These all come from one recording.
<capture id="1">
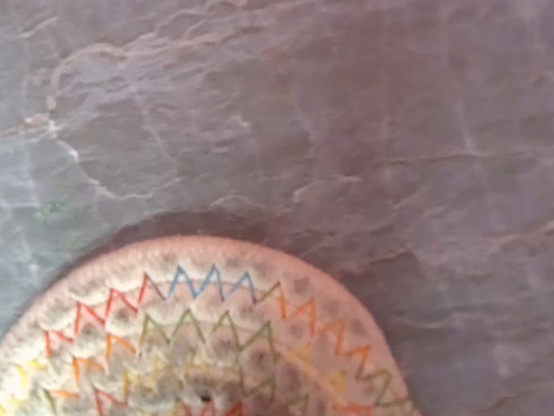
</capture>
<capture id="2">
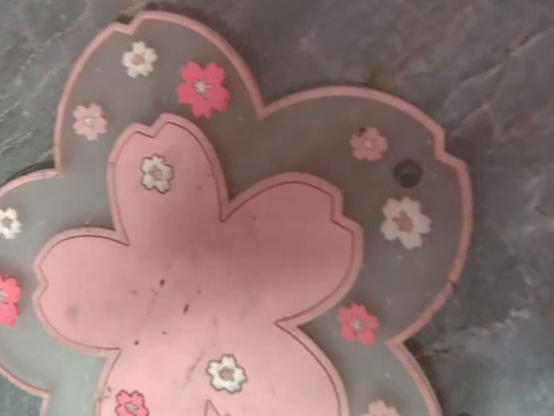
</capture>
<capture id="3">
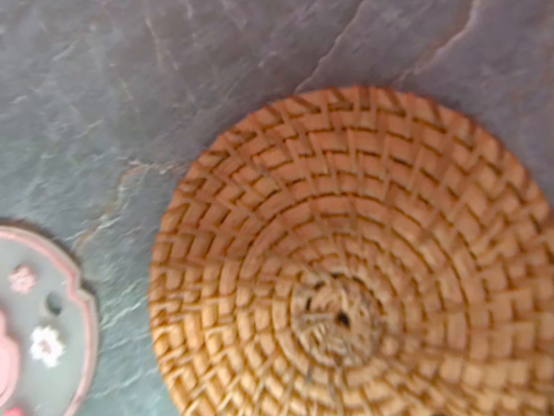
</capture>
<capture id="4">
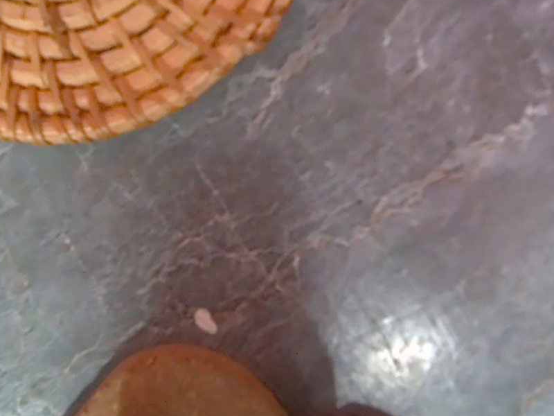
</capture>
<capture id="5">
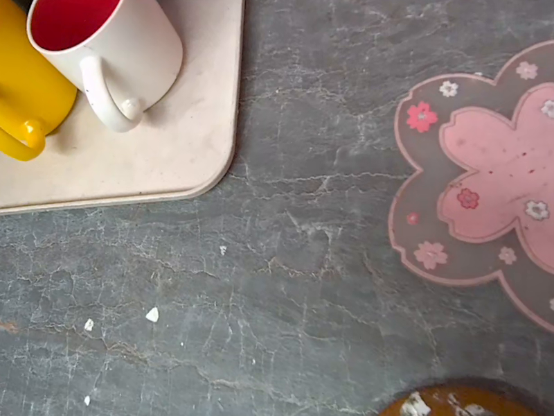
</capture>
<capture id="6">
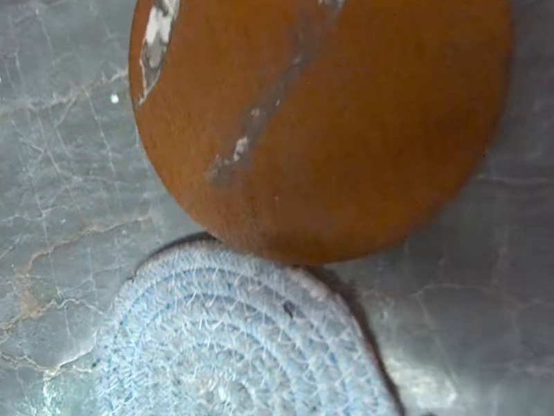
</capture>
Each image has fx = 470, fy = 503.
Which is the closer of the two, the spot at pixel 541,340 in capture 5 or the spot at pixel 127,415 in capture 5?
The spot at pixel 541,340 in capture 5.
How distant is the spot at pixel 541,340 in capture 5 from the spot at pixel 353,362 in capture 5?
Roughly 3.5 inches.
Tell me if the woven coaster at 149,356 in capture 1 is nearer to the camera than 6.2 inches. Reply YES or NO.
YES.
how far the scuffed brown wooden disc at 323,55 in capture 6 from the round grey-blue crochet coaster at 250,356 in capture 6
Roughly 3.7 inches.
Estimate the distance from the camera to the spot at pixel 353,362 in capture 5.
Roughly 10.0 inches.
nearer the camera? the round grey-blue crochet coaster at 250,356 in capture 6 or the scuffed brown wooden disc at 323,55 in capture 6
The scuffed brown wooden disc.
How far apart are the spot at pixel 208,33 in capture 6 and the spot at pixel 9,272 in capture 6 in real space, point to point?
Roughly 4.9 inches.
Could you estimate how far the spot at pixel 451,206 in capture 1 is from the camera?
Roughly 4.2 inches.
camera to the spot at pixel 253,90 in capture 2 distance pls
Roughly 4.9 inches.
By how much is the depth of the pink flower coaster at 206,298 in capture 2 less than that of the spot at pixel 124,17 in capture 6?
0.9 inches.
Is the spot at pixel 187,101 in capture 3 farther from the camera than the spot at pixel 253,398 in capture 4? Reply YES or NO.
YES.
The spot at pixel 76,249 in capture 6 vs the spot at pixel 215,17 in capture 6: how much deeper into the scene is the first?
Roughly 1.4 inches.
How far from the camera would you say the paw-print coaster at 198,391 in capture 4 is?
Roughly 3.8 inches.
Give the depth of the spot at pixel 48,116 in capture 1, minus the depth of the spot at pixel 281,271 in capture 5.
-7.0 inches.
